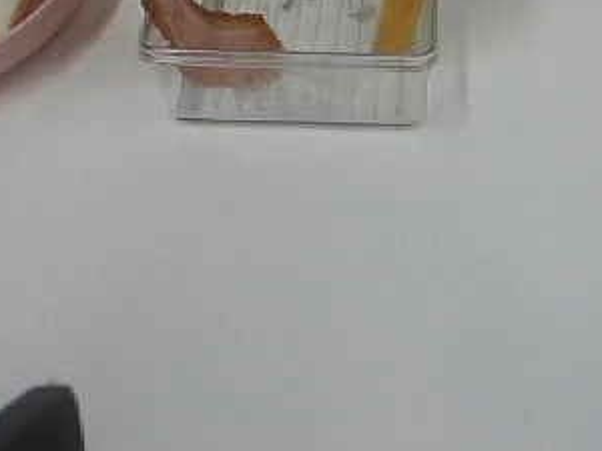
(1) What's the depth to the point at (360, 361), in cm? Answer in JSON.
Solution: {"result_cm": 39.6}
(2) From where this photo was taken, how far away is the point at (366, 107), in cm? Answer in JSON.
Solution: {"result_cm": 46.6}
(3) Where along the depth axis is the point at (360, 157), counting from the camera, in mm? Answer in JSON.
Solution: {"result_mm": 462}
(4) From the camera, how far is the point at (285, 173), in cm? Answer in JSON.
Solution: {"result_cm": 45.9}
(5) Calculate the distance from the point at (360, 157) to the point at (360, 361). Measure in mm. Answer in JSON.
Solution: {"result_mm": 107}
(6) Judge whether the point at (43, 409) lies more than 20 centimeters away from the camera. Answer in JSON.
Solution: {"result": false}
